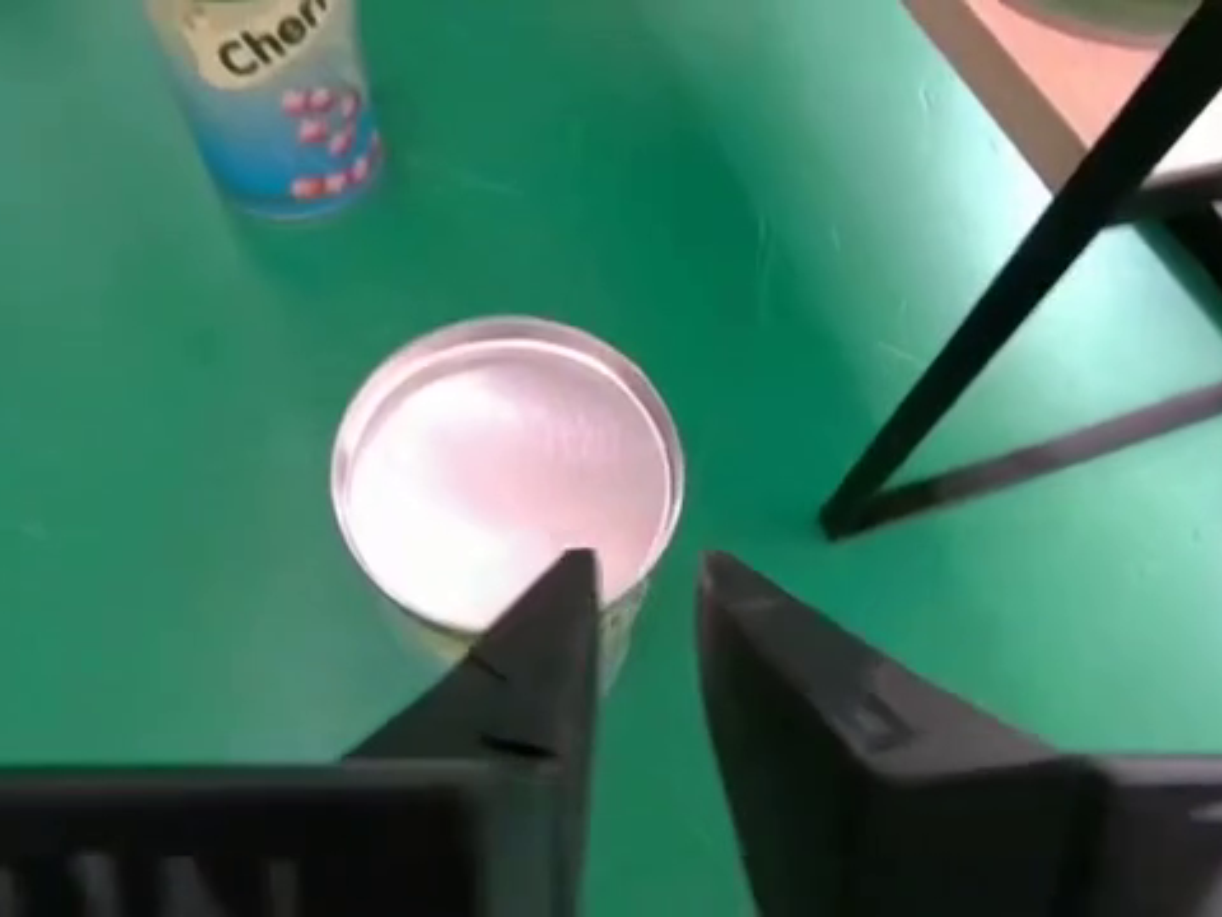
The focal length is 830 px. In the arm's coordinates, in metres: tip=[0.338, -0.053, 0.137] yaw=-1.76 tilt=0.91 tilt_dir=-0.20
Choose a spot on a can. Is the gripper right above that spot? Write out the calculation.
Can: pixel (507, 477)
Spot straight below the gripper: (603, 796)
Offset right in the image ≈ -0.023 m
Offset up in the image ≈ 0.040 m
Image right, in the arm's axes = (cos(yaw), sin(yaw)) = (cos(-1.76), sin(-1.76)) = (-0.188, -0.982)
Image up, in the arm's axes = (-sin(yaw), cos(yaw)) = (0.982, -0.188)
Move = offset right · image right + offset up · image up = -0.023 · (-0.188, -0.982) + 0.040 · (0.982, -0.188) = (0.044, 0.015) m
New position = tip + move = (0.338, -0.053) + (0.044, 0.015) = (0.382, -0.038) m
Length of the move = √(0.044² + 0.015²) = 0.046 m
Lined up (within 0.02 m)? 0.046 ≥ 0.02, so no
